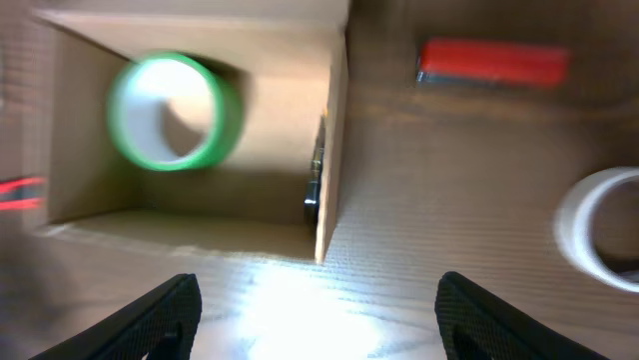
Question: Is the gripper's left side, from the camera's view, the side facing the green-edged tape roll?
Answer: yes

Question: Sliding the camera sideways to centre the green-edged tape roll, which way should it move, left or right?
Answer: left

